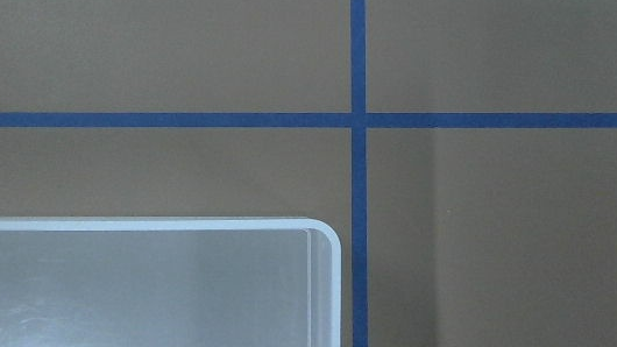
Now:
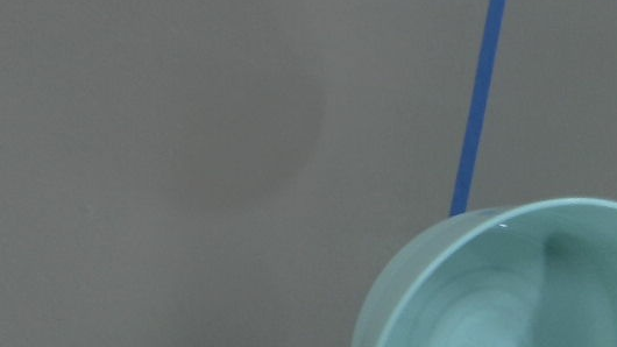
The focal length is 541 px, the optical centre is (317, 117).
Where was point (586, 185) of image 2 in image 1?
out of view
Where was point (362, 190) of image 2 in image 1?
out of view
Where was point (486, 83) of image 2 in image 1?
out of view
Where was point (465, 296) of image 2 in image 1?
out of view
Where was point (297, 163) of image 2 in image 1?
out of view
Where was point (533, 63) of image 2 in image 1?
out of view
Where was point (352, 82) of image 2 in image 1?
out of view
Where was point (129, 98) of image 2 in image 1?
out of view
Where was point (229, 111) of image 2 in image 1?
out of view
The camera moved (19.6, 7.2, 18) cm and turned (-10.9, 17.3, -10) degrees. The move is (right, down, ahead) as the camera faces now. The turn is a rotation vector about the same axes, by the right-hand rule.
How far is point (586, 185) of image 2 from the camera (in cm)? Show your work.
Match in image 1: out of view, so can't triangulate
Estimated depth ≈ 33.5 cm
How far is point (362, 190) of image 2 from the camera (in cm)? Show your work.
Match in image 1: out of view, so can't triangulate
Estimated depth ≈ 29.0 cm
